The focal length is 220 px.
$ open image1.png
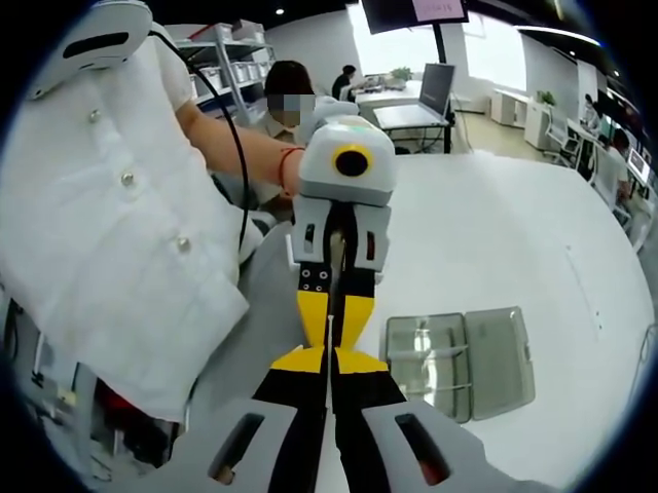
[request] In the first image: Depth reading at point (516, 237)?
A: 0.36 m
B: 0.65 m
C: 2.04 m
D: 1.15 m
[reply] A
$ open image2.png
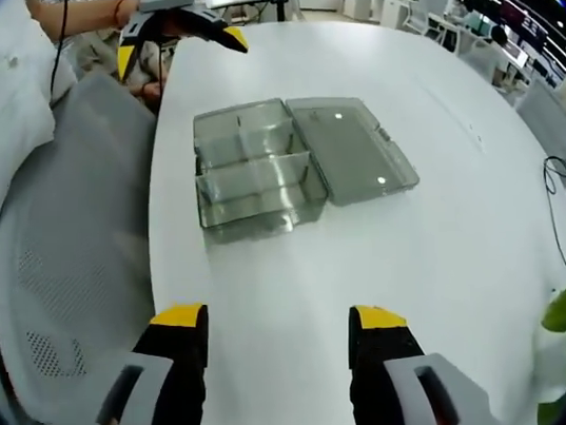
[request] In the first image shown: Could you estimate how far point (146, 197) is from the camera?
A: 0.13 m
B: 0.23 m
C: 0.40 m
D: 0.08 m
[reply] A
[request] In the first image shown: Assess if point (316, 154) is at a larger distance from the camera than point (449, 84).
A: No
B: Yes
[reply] A
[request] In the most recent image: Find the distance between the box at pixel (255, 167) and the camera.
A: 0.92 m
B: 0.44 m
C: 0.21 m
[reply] C
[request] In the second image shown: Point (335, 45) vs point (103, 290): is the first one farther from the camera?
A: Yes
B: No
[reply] A
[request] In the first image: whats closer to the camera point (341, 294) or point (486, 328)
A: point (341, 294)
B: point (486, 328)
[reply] A
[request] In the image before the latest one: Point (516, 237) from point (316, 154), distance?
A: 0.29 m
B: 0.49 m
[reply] B
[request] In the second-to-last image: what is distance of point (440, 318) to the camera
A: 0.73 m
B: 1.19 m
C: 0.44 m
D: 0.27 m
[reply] D
